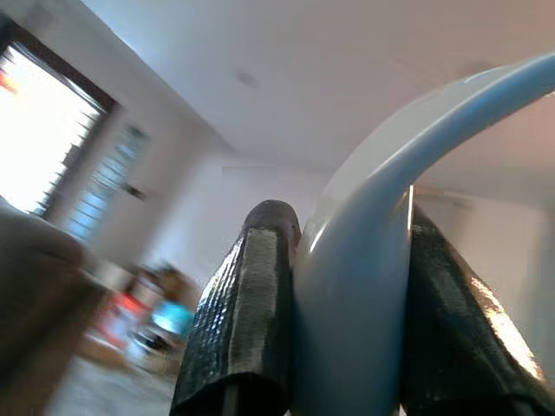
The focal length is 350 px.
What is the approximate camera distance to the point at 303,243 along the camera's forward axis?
64 millimetres

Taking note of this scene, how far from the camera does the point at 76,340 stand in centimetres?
87.6

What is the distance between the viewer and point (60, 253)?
868 millimetres

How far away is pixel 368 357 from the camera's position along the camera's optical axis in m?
0.059

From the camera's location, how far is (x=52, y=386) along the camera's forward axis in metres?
0.849

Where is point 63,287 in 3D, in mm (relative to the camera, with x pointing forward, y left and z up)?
(854, 525, -208)

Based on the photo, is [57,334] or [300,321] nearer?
[300,321]

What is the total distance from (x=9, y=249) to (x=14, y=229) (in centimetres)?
6.4

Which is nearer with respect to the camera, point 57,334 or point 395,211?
point 395,211

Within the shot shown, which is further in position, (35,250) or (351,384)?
(35,250)

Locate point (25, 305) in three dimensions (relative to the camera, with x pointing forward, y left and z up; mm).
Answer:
(804, 581, -238)

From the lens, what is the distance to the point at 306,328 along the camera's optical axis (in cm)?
6.0

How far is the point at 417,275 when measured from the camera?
0.061m

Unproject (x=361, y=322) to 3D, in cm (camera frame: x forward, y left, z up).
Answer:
(5.9, -1.4, -2.0)

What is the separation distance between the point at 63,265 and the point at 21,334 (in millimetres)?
169

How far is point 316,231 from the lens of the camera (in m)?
0.061

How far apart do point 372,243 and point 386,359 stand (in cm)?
2.0

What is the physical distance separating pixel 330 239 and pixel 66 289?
98.5 centimetres

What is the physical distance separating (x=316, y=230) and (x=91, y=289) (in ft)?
3.365

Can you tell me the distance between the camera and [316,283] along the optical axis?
2.35 inches

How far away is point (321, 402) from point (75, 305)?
39.50 inches
